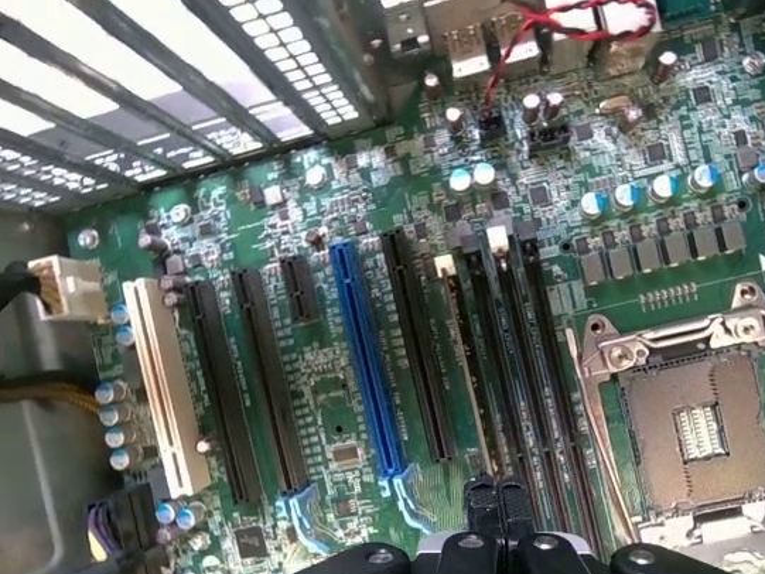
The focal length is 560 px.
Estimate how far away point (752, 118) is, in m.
0.203
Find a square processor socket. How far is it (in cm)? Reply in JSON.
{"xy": [704, 454], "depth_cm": 20.7}
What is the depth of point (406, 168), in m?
0.216
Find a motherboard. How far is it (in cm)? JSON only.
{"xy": [542, 284], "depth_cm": 20.6}
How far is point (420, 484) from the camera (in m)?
0.218
